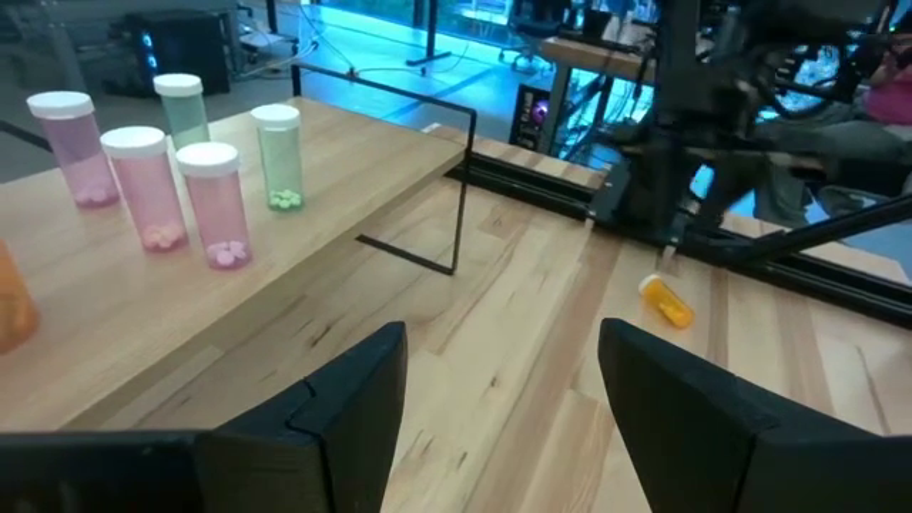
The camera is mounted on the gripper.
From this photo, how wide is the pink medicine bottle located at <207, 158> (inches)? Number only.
1
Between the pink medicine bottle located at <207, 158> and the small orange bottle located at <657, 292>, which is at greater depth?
small orange bottle
